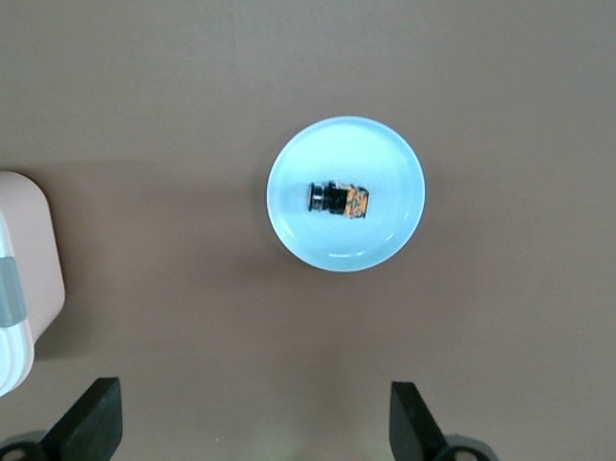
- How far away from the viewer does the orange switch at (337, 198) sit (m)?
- 0.53 metres
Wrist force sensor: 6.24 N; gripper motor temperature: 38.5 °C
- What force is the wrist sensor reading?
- 6.24 N
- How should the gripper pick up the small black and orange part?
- Close the jaws gently around its sides and lift it straight up.
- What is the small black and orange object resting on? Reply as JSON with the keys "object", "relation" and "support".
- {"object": "small black and orange object", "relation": "on", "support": "light blue plate"}
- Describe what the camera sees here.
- A round light blue plate sits on a plain grey-brown surface with a small black and orange part near its middle. Part of a pale pinkish container with a grey piece on its side shows at the left edge. Two black gripper fingers reach in from the bottom.
